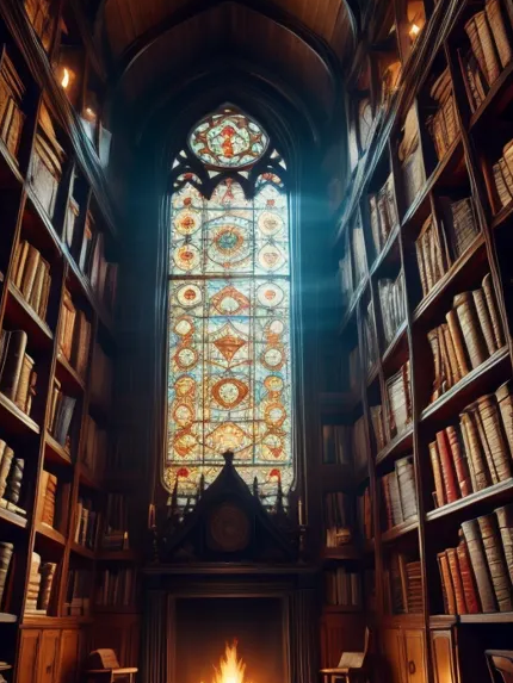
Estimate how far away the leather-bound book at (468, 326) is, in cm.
331.6
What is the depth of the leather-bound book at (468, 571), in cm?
323.6
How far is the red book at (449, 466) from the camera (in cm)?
360.0
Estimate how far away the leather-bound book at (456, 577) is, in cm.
335.5
